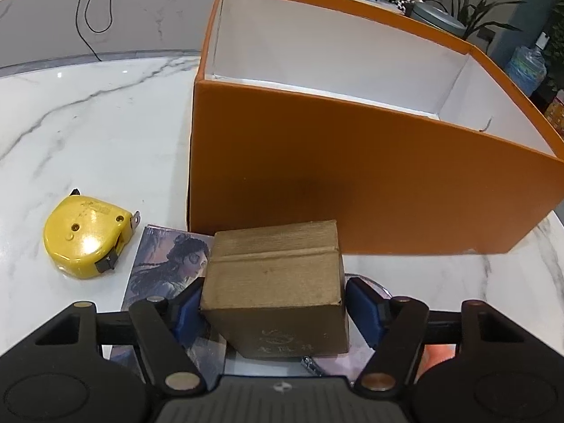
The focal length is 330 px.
In this photo, with respect to the yellow tape measure near (85, 236), does the small brown cardboard box near (275, 286) appear left or right? Answer in JSON.
Answer:
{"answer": "right"}
Moving the large orange open-topped box near (369, 192) toward the small brown cardboard box near (275, 286): up or down, as seen in the picture? Answer in JSON.
Answer:
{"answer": "down"}
Is the small brown cardboard box near (275, 286) wider than 0.08 m across? Answer in JSON.
Answer:
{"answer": false}
Left or right: which way does the small brown cardboard box near (275, 286) travel to reach the large orange open-topped box near (369, 192) in this shot? Answer in JSON.
Answer:
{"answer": "right"}
With the small brown cardboard box near (275, 286) as reference, answer right or left: where is the picture card near (167, 260) in the image? Answer in JSON.
Answer:
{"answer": "left"}
